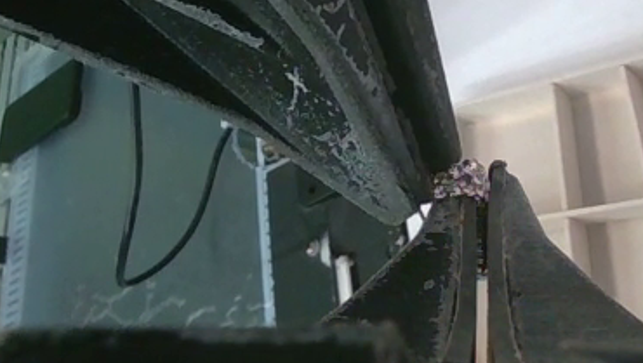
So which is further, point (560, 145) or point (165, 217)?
point (165, 217)
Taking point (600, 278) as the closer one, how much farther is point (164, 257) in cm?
24.4cm
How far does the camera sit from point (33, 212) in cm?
86.3cm
